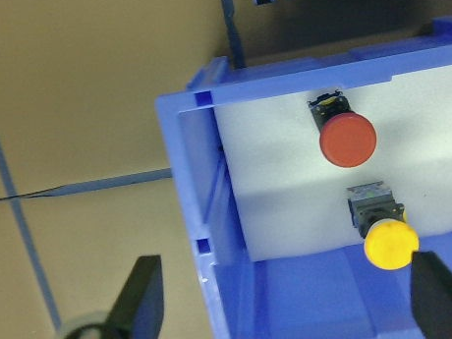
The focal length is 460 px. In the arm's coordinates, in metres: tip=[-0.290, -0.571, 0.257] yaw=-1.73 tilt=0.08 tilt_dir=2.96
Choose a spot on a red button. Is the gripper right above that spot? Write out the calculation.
Red button: pixel (348, 137)
Going straight down, the gripper lands at: (265, 120)
Gap right in the image ≈ 0.054 m
Gap up in the image ≈ 0.006 m (measured in the arm's xy plane; from this camera angle, the point appears below the landing spot)
Image right, in the arm's axes = (cos(yaw), sin(yaw)) = (cos(-1.73), sin(-1.73)) = (-0.159, -0.987)
Image up, in the arm's axes = (-sin(yaw), cos(yaw)) = (0.987, -0.159)
Move = gap right × image right + gap up × image up = 0.054 × (-0.159, -0.987) + 0.006 × (0.987, -0.159) = (-0.003, -0.054) m
Target = tip + move = (-0.290, -0.571) + (-0.003, -0.054) = (-0.293, -0.625) m
Distance to move = √((-0.003)² + (-0.054)²) = 0.054 m
Lined up (within 0.02 m)? 0.054 ≥ 0.02, so no
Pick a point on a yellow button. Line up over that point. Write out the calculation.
Yellow button: pixel (391, 241)
Going straight down, the gripper lands at: (265, 120)
Gap right in the image ≈ 0.087 m
Gap up in the image ≈ -0.072 m
Image right, in the arm's axes = (cos(yaw), sin(yaw)) = (cos(-1.73), sin(-1.73)) = (-0.159, -0.987)
Image up, in the arm's axes = (-sin(yaw), cos(yaw)) = (0.987, -0.159)
Move = gap right × image right + gap up × image up = 0.087 × (-0.159, -0.987) + (-0.072) × (0.987, -0.159) = (-0.085, -0.074) m
Target = tip + move = (-0.290, -0.571) + (-0.085, -0.074) = (-0.375, -0.645) m
Distance to move = √((-0.085)² + (-0.074)²) = 0.113 m
Lined up before the move (within 0.02 m)? 0.113 ≥ 0.02, so no
